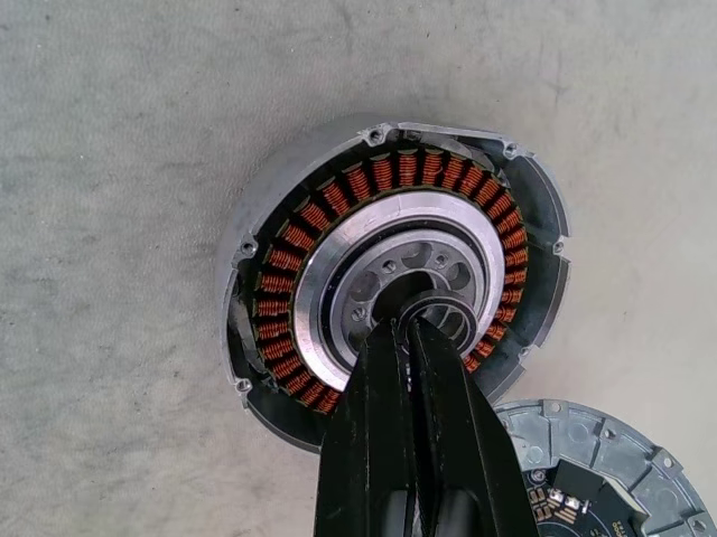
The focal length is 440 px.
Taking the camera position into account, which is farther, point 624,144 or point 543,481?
point 624,144

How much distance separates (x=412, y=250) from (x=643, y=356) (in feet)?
0.517

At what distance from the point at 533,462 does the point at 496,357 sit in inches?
1.18

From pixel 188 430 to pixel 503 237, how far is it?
103 mm

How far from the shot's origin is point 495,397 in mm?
126

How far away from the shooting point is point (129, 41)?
91 millimetres

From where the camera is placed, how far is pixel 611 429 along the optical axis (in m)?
0.122

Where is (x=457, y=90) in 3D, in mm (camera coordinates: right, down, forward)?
(29, -49, 122)

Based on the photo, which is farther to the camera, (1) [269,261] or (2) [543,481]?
(2) [543,481]

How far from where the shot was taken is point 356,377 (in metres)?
0.077

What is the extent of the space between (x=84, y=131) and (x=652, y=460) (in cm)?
16.1

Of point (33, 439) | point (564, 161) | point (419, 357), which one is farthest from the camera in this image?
point (564, 161)

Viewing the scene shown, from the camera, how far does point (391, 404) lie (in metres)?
0.069

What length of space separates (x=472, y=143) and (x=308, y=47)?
0.045 metres

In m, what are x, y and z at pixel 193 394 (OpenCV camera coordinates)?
(-0.045, 0.036, 0.124)

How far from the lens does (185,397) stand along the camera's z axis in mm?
124

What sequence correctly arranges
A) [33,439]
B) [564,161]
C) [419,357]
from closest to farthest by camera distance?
[419,357], [33,439], [564,161]

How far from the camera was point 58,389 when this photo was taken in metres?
0.109

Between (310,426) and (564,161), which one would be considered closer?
(310,426)

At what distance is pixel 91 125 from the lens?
9.3 centimetres

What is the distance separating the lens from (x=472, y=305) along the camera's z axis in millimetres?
113

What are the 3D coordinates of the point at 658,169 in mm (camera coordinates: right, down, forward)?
(112, -35, 160)

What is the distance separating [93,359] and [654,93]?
18.8 cm
